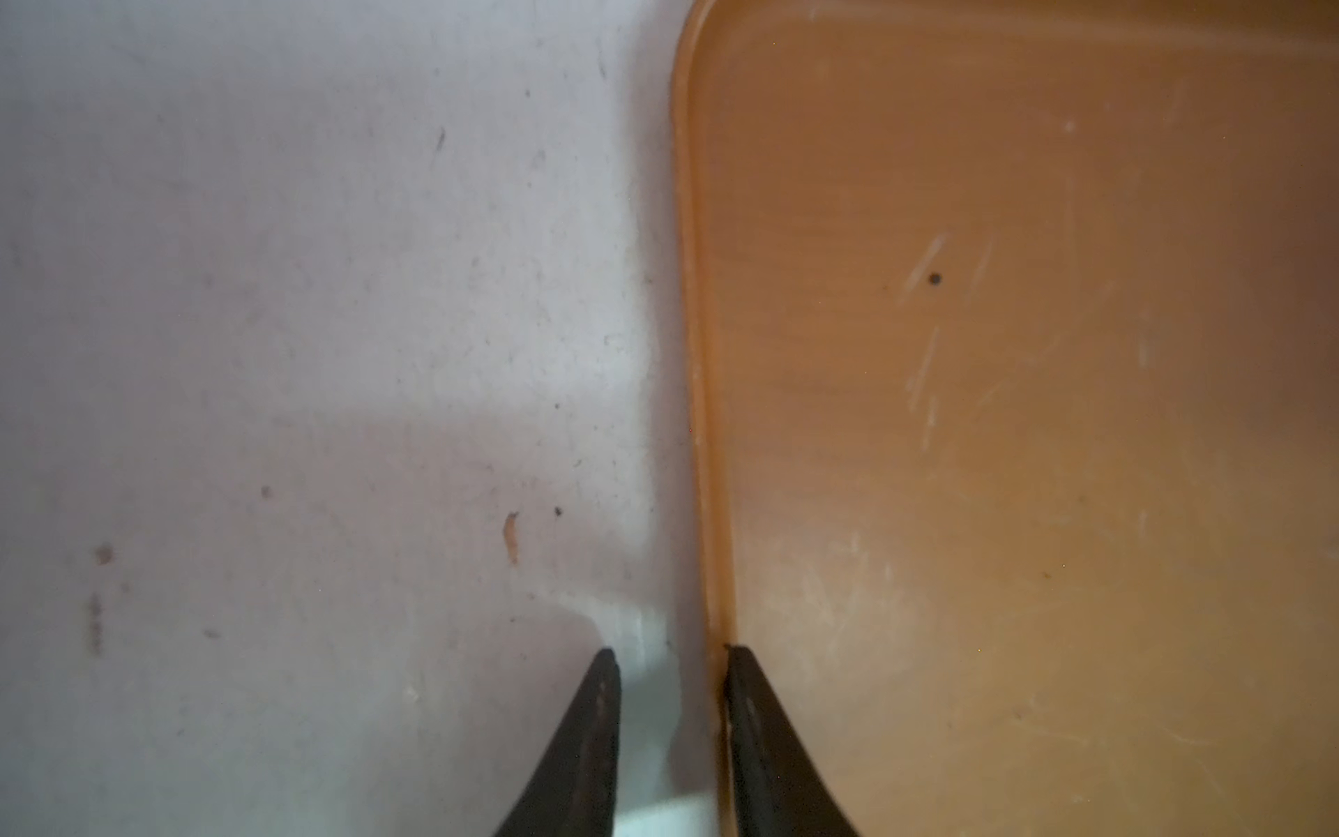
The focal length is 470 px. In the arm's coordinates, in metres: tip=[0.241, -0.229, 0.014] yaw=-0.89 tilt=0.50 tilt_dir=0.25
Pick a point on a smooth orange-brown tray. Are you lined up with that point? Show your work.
Smooth orange-brown tray: at (1011, 210)
Spot straight below the gripper: (664, 669)
Gap right in the picture ≈ 0.079 m
Gap up in the picture ≈ 0.093 m
Picture right, in the arm's axes = (cos(yaw), sin(yaw)) = (cos(-0.89), sin(-0.89)) = (0.629, -0.777)
Picture up, in the arm's axes = (-sin(yaw), cos(yaw)) = (0.777, 0.629)
Move = gap right * picture right + gap up * picture up = 0.079 * (0.629, -0.777) + 0.093 * (0.777, 0.629) = (0.122, -0.003) m
Goal = tip + move = (0.241, -0.229) + (0.122, -0.003) = (0.363, -0.232) m
Distance to move = sqrt(0.122^2 + (-0.003)^2) = 0.122 m
Lined up (within 0.02 m)? 0.122 >= 0.02, so no
